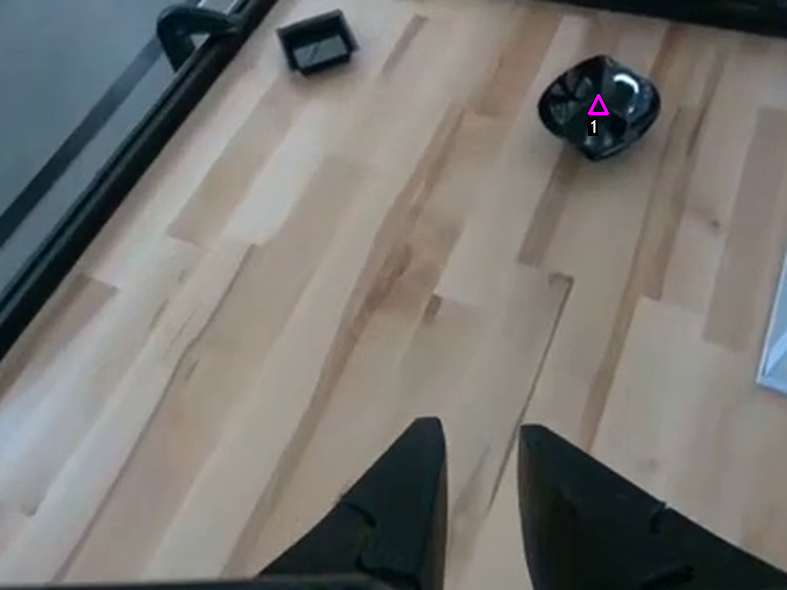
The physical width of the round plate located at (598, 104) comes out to 0.08 m.
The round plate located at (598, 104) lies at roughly 0.49 m from the camera.
